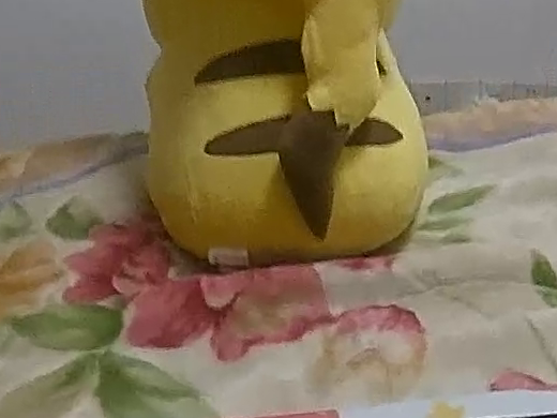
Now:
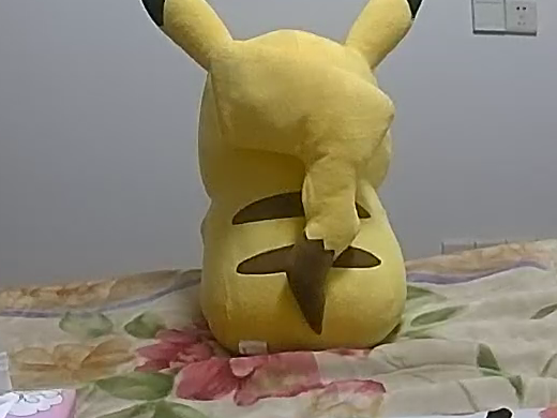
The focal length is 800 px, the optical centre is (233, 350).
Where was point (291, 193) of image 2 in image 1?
[283, 42]
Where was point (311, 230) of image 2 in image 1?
[316, 97]
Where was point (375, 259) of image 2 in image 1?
[396, 133]
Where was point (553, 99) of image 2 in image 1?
out of view
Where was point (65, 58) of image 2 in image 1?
out of view
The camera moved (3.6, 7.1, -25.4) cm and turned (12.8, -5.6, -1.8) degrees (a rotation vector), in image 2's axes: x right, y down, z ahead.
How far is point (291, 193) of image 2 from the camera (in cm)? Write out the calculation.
Match in image 1: (283, 42)
Lens distortion: too large to triangulate
Depth by eye: about 85.3 cm
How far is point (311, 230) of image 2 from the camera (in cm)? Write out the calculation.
Match in image 1: (316, 97)
Lens distortion: too large to triangulate
Depth by eye: about 81.7 cm
